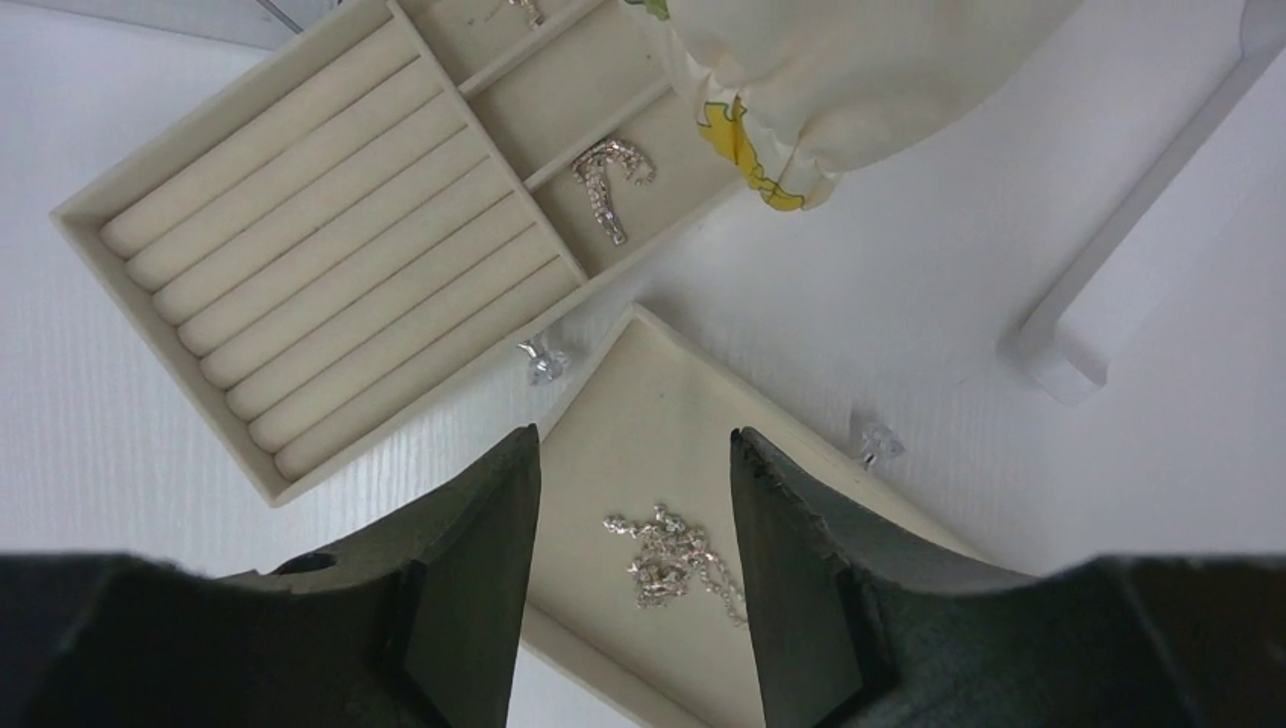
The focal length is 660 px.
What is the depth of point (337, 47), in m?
0.247
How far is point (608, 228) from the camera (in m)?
0.264
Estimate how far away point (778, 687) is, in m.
0.098
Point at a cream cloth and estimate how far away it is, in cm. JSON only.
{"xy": [819, 82], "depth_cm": 11.1}
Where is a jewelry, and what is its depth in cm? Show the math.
Position in the image: (677, 554)
Edge pixels: (636, 587), (715, 555)
Apparent span = sqrt((715 - 636)^2 + (587 - 555)^2) = 85 px
True span: about 3.6 cm
Depth = focal length * true span / apparent span = 660 * 3.6 / 85 = 28.0 cm
